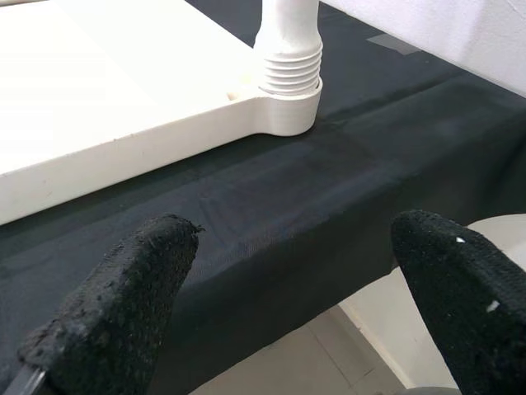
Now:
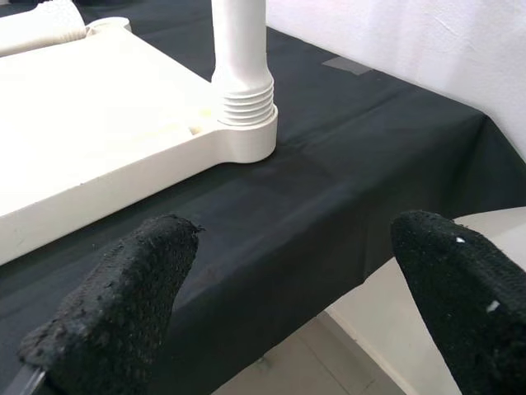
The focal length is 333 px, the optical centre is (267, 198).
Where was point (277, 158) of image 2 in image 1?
[315, 134]
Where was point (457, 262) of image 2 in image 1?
on the gripper
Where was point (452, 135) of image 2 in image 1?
[503, 128]
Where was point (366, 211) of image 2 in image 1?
[404, 199]
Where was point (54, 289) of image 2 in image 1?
[80, 245]
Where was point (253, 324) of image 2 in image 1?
[277, 303]
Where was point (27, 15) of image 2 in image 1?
out of view
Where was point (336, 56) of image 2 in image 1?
[382, 33]
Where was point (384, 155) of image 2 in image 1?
[429, 142]
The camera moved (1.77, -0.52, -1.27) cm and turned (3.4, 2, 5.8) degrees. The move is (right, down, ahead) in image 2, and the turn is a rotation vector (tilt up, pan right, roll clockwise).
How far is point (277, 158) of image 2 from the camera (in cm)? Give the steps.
Match in image 1: (315, 134)
Lens distortion: small
With the camera's turn undone = (315, 134) rotated by (-3.4, -2, -5.8) degrees = (297, 151)
Disparity in x = 297 - 277 = 20 px
Pixels from centre = 297 - 267 = 30 px
Depth = (focal length * move right - pixels from centre * move ahead) / disparity = (333 * 1.77 - 30 * (-1.27)) / 20 = (589.41 - (-38.1)) / 20 = 627.51 / 20 = 31.4 cm
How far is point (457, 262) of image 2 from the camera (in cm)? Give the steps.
Match in image 1: it moves with the camera, so can't triangulate
Depth: about 7.1 cm
